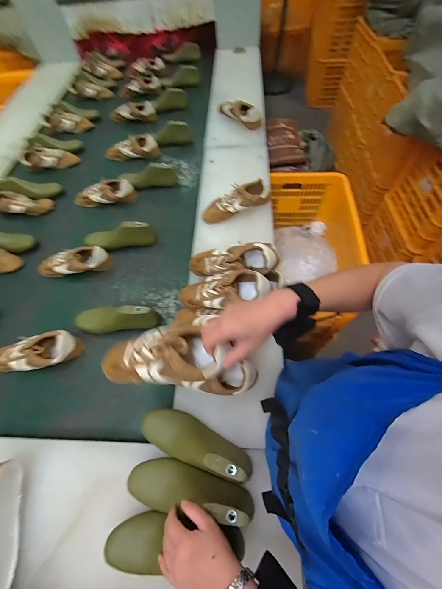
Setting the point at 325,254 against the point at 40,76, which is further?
the point at 40,76

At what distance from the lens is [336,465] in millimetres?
174

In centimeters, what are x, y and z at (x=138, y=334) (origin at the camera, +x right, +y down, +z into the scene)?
(-22.1, 10.6, 67.5)

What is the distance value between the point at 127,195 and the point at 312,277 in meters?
0.789

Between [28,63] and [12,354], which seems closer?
[12,354]

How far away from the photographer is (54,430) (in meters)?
0.573

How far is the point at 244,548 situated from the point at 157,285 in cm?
60.5

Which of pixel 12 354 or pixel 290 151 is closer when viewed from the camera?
pixel 12 354

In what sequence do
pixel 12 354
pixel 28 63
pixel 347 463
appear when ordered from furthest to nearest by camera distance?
pixel 28 63 → pixel 12 354 → pixel 347 463

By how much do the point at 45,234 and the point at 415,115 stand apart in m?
1.456

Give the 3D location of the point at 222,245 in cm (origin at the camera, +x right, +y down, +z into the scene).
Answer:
(0.5, -15.8, 78.7)

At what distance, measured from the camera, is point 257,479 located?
0.476m

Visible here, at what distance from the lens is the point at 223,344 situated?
35.7cm

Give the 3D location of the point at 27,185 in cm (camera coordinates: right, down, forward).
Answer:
(-73.5, -42.0, 94.8)

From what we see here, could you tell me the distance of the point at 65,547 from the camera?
455 millimetres

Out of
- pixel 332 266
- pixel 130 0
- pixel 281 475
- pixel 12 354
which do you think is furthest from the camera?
pixel 130 0

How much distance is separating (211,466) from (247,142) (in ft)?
3.430

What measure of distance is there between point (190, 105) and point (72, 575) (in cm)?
172.2

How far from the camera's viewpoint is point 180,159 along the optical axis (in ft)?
3.531

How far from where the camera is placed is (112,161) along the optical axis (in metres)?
1.051

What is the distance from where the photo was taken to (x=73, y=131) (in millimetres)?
1190

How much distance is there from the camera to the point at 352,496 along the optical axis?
186 mm

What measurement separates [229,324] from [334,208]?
42.40 inches
